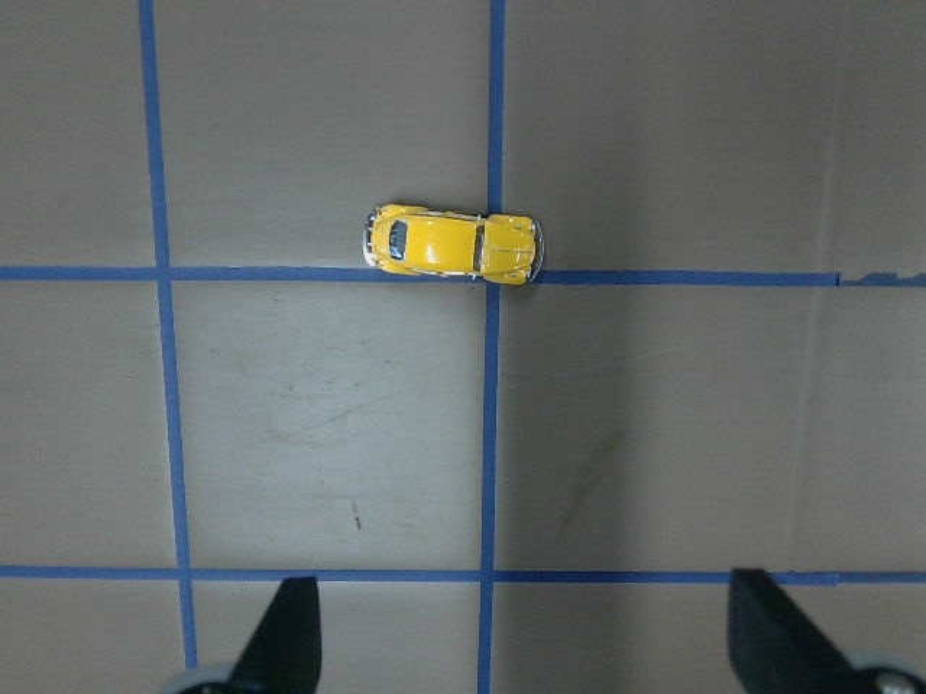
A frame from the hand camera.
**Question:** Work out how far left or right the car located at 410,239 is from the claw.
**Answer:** Maybe 5.3 centimeters to the left.

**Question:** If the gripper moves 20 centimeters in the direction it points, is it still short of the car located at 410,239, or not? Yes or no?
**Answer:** Yes

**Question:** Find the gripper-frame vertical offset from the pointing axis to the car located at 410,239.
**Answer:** Move 9.8 centimeters up.

